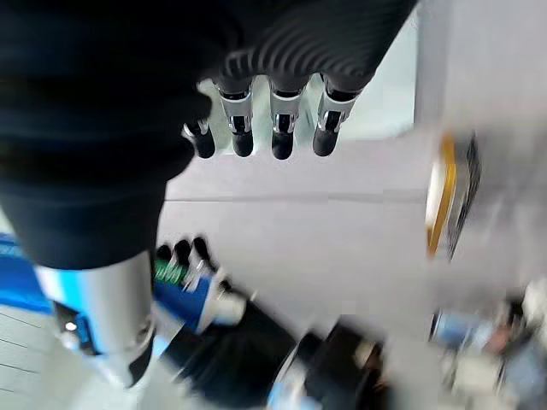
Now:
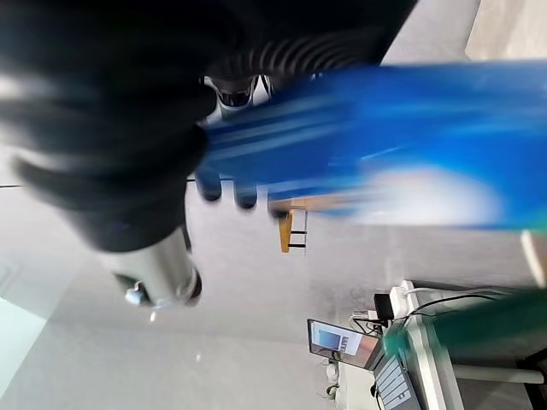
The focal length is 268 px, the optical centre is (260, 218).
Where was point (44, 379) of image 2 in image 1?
hidden
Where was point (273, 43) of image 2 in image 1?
on the gripper
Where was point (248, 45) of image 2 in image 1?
on the gripper
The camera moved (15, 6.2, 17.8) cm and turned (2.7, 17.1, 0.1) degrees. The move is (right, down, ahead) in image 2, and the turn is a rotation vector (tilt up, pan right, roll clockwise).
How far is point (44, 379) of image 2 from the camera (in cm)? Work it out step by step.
Same point in image 1: hidden, so can't triangulate
Depth ≈ 121.0 cm
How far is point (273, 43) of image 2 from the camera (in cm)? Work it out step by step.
Same point in image 1: it moves with the camera, so can't triangulate
Depth ≈ 6.4 cm
